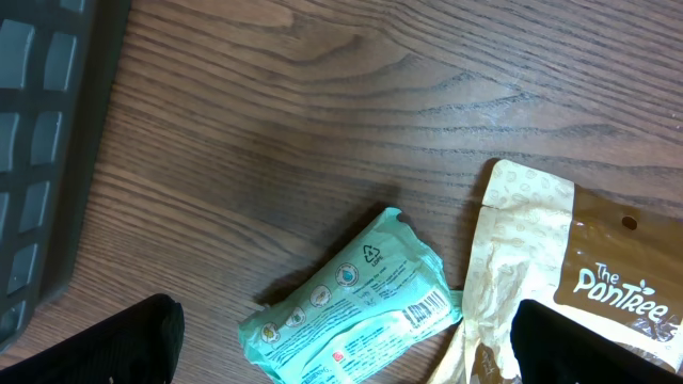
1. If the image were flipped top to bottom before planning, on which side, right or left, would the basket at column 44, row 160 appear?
left
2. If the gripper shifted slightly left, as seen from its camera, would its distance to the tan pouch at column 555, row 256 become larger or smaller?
larger
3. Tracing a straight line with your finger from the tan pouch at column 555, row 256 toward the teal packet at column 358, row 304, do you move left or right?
left
